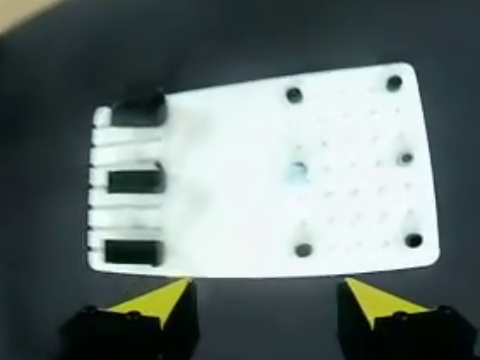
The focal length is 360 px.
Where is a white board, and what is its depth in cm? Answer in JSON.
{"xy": [275, 175], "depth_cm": 27.9}
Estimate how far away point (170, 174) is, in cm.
29.7
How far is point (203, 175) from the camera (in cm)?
29.1
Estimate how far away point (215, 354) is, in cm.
26.4
